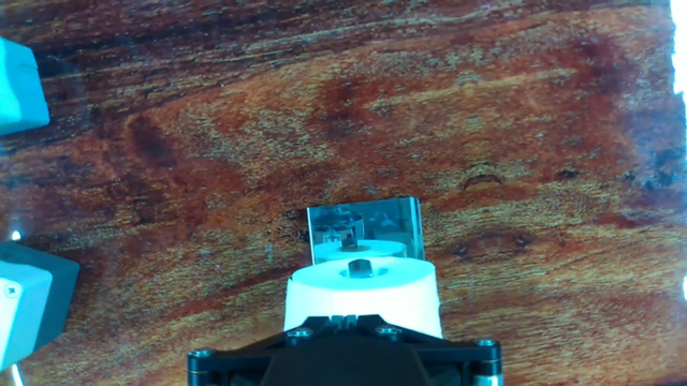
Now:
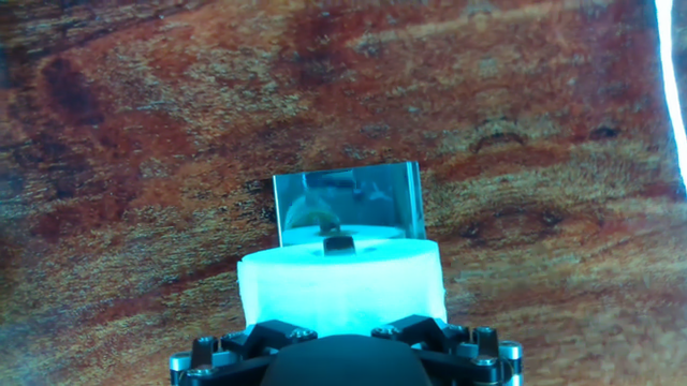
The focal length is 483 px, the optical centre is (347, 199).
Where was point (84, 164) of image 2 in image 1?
[161, 197]
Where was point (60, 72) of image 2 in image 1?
[142, 126]
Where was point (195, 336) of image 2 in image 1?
[248, 328]
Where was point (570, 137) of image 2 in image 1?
[538, 178]
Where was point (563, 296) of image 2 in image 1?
[531, 300]
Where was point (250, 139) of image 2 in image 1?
[289, 179]
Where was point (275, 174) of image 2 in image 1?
[308, 206]
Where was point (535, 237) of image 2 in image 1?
[510, 254]
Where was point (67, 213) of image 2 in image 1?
[148, 235]
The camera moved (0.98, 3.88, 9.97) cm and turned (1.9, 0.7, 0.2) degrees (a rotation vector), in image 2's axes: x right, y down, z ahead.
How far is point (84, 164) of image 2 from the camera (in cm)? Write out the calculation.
Match in image 1: (161, 197)
Lens distortion: small
Without the rotation = (161, 197) rotated by (-1.9, -0.7, -0.2) degrees = (154, 214)
Disparity in x = 154 − 84 = 70 px
Pixels from centre = 154 − 347 = -193 px
Depth = (focal length × move right − pixels from centre × move ahead) / disparity = (483 × 0.98 − (-193) × 9.97) / 70 = (473.34 − (-1924.21)) / 70 = 2397.55 / 70 = 34.3 cm
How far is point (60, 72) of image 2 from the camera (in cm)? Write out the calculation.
Match in image 1: (142, 126)
Lens distortion: small
Without the rotation = (142, 126) rotated by (-1.9, -0.7, -0.2) degrees = (136, 143)
Disparity in x = 136 − 60 = 76 px
Pixels from centre = 136 − 347 = -211 px
Depth = (focal length × move right − pixels from centre × move ahead) / disparity = (483 × 0.98 − (-211) × 9.97) / 76 = (473.34 − (-2103.67)) / 76 = 2577.01 / 76 = 33.9 cm
